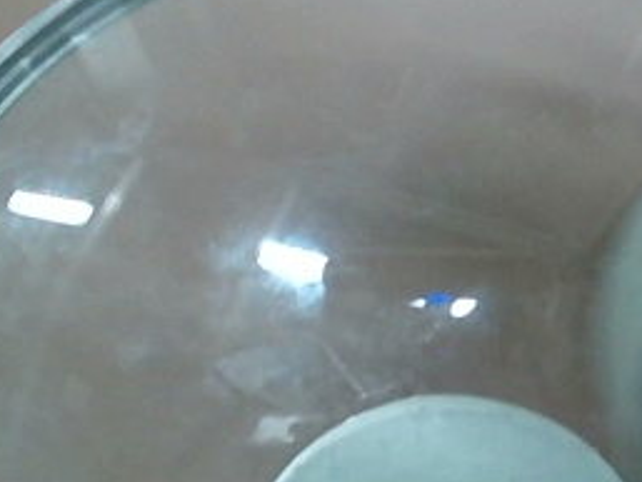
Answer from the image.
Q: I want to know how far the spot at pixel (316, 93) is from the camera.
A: about 43.1 cm
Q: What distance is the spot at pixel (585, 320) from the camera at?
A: about 43.6 cm
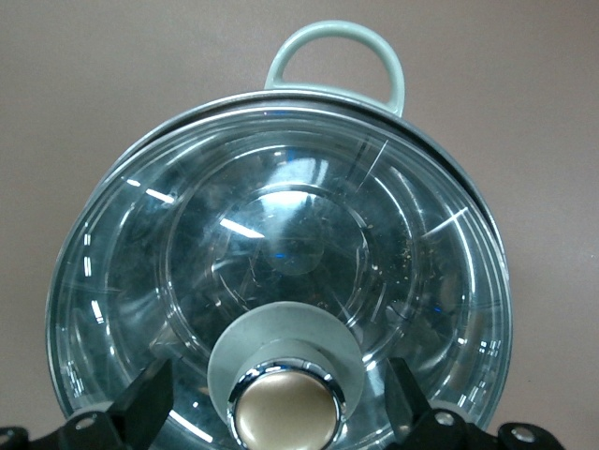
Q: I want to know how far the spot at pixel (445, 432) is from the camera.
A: about 9.7 cm
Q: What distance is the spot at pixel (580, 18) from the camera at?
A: about 28.5 cm
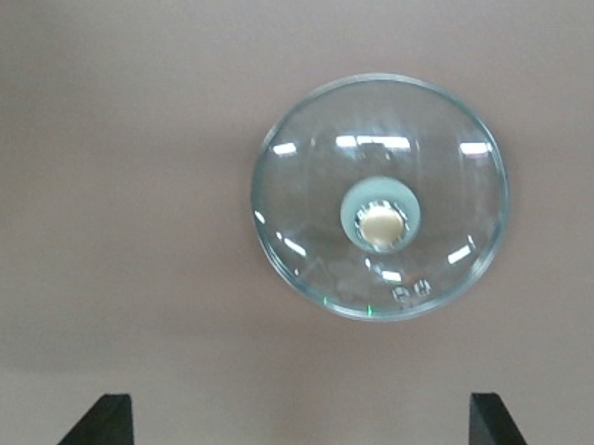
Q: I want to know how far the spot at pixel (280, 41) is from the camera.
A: about 48.6 cm
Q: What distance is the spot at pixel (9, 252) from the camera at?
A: about 59.1 cm
